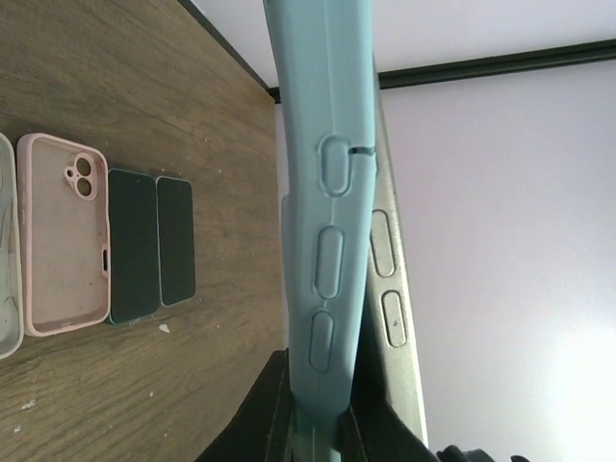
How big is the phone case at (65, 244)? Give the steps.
Real span ~ 15.3 cm
Edges: (61, 138), (69, 330)
Span in pixels = sqrt((69 - 61)**2 + (330 - 138)**2) = 192 px
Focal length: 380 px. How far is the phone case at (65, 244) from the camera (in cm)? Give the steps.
Distance = focal length * real span / span in pixels = 380 * 15.3 / 192 = 30.3 cm
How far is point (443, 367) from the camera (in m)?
0.80
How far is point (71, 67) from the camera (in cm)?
32.2
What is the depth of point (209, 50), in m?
0.56
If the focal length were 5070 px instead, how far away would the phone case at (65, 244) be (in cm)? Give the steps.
Distance = focal length * real span / span in pixels = 5070 * 15.3 / 192 = 404.0 cm
